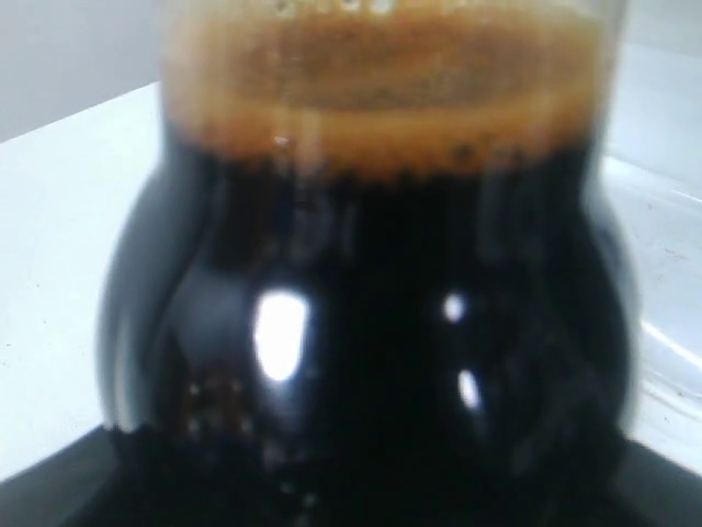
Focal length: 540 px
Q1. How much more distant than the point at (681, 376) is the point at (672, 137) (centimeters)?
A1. 18.8

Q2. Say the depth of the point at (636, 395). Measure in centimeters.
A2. 27.8

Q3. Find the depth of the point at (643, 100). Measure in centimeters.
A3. 53.1

